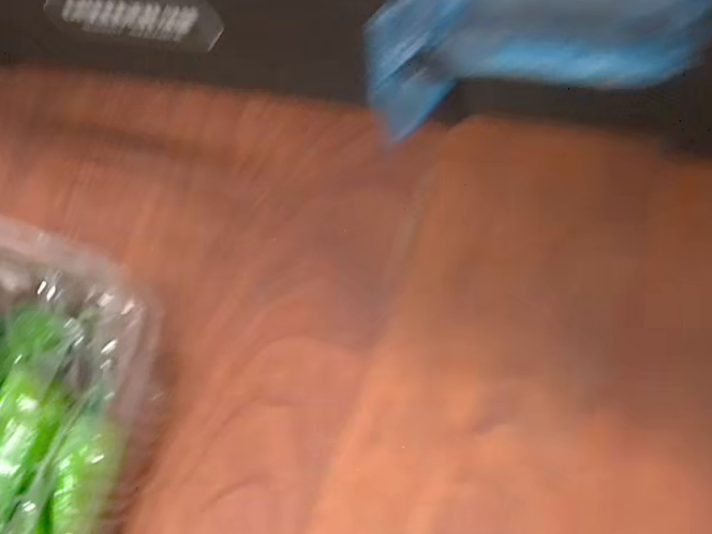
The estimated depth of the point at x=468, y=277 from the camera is 228 mm.
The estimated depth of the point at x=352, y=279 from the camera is 235 mm.
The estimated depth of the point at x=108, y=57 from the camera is 254 mm.
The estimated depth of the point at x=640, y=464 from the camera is 207 mm.
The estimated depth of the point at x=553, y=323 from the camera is 220 mm.
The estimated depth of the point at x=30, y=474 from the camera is 203 mm.
